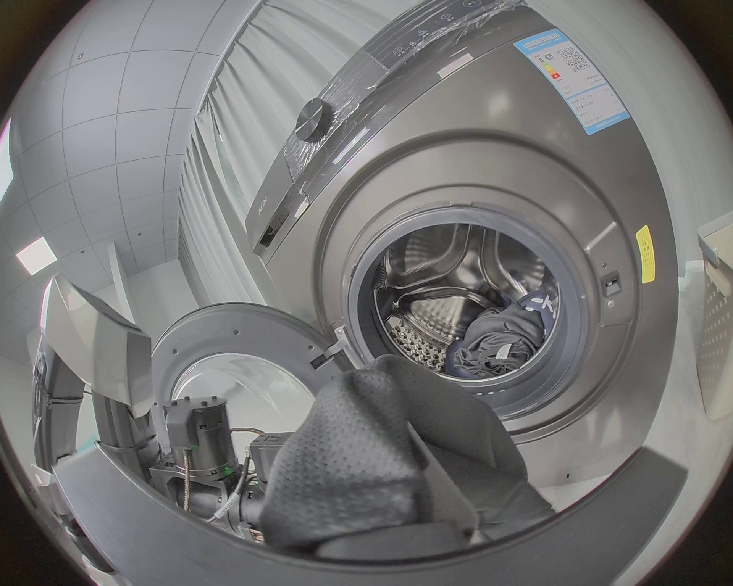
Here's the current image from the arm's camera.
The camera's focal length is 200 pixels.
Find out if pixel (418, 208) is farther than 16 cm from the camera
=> Yes
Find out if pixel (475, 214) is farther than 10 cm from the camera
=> Yes
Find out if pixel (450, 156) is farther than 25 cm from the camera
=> No
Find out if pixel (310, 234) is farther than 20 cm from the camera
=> Yes
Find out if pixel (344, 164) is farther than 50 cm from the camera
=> No
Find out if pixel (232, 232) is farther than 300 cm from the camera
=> No
